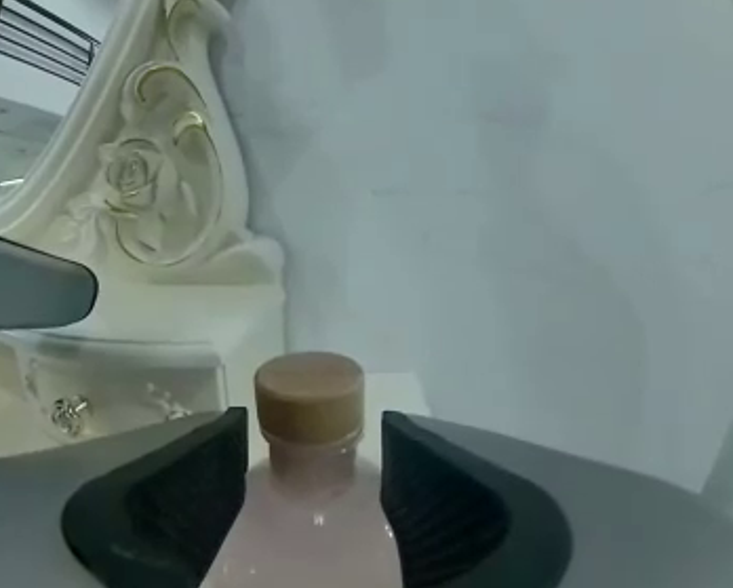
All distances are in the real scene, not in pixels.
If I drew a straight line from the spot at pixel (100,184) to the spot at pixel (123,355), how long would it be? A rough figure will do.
around 20 centimeters
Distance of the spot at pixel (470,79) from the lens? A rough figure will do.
around 25 centimeters
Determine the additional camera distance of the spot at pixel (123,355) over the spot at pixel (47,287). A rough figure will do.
around 6 centimeters
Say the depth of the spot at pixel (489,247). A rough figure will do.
around 28 centimeters
